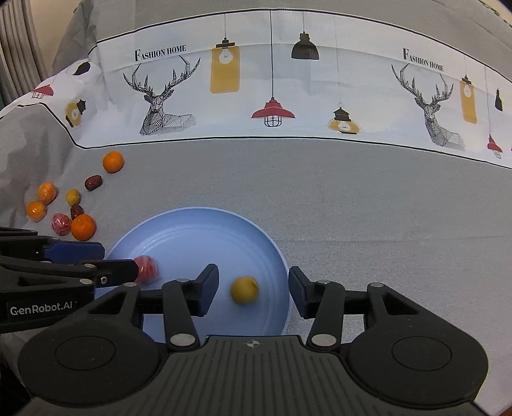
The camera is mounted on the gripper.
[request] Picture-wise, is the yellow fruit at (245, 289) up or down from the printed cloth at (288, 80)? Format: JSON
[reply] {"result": "down"}
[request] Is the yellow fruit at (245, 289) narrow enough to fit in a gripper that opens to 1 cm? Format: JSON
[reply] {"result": false}
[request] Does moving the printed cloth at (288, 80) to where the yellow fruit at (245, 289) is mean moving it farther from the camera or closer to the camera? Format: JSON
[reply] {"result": "closer"}
